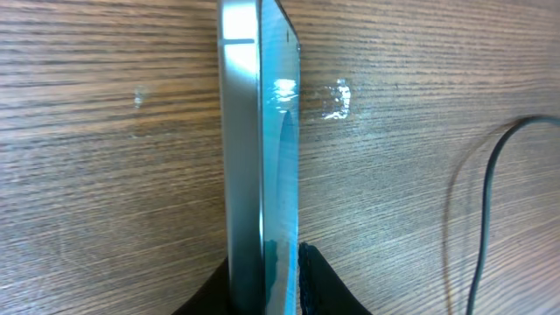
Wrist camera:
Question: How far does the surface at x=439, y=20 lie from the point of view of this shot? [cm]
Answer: 15

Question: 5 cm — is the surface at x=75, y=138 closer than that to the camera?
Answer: no

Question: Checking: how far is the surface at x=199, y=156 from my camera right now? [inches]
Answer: 4

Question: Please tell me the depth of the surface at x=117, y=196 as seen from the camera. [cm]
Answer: 10

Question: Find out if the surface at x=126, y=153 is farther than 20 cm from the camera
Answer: no

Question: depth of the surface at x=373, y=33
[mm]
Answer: 131

